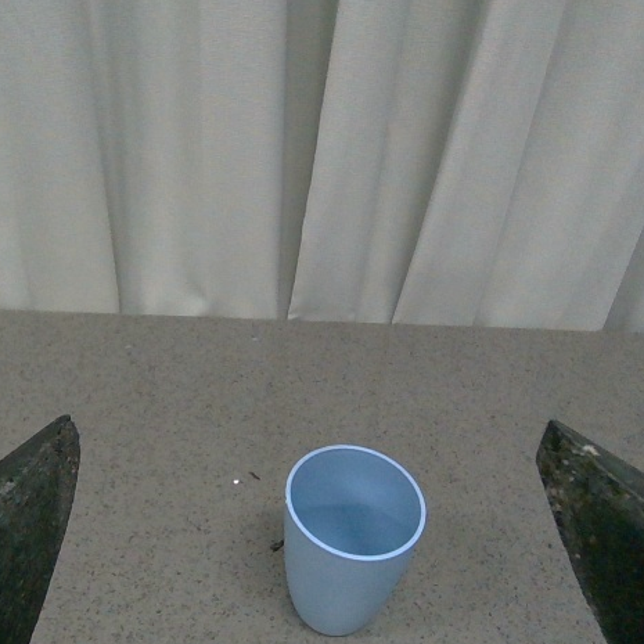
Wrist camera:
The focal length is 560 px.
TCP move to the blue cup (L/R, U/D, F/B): 6 centimetres to the right, 21 centimetres down, 18 centimetres forward
